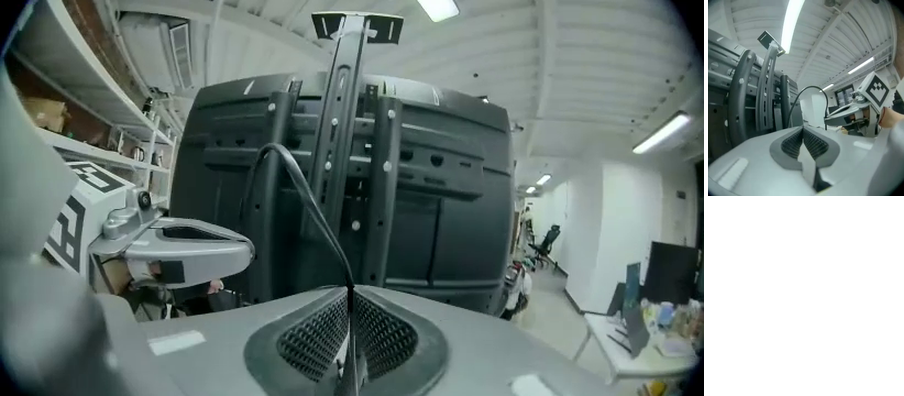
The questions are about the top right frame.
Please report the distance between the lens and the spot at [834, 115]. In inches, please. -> about 6.1 in
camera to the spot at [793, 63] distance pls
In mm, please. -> about 1703 mm
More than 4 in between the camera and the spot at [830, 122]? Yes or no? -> yes
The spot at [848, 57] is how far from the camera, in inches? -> about 62.6 in
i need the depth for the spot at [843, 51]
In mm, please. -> about 1380 mm
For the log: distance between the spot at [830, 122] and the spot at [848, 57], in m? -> about 2.555 m
